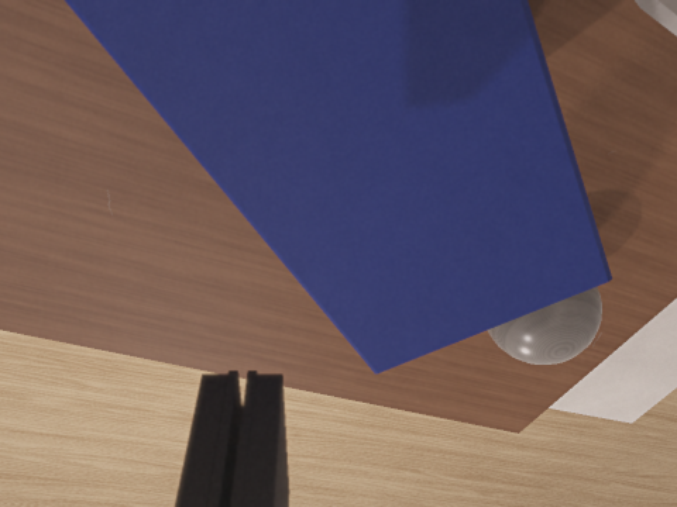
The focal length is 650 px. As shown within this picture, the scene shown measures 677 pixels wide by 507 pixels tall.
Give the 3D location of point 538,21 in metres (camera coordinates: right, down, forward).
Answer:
(0.058, -0.068, 0.193)

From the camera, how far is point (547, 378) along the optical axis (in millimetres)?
321

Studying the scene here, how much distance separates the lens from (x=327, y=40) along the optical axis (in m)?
0.099

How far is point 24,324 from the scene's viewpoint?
0.250 meters

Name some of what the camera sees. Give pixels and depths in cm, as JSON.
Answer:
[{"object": "block", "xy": [377, 152], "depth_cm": 11.4}, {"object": "ball", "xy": [552, 330], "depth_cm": 22.8}]

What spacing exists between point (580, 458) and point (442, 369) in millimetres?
2304

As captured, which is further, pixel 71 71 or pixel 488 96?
pixel 71 71

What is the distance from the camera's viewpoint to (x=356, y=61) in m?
0.102

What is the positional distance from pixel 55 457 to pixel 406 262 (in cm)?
209.7

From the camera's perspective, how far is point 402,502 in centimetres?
242.0

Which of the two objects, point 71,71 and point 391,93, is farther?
point 71,71

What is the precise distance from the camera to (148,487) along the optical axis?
213.0 centimetres

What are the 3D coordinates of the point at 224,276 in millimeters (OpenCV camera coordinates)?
(-43, 9, 247)

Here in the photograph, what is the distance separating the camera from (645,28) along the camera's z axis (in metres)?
0.199

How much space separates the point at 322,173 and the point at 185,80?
29 mm

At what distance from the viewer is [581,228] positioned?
5.26 inches

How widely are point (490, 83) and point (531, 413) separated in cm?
26.9
